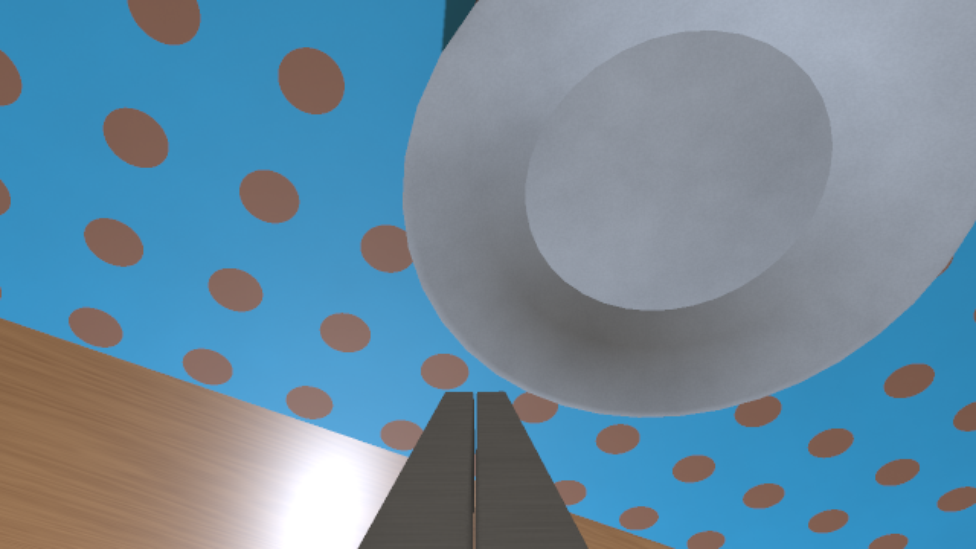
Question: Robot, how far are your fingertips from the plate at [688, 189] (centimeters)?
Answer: 10.2 cm

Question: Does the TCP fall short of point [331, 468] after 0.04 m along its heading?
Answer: yes

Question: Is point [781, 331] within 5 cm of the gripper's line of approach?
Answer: no

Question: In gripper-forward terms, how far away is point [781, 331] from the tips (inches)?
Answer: 2.4 in

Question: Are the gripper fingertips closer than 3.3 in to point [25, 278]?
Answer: no

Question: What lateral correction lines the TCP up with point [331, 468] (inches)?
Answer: left 2.7 in

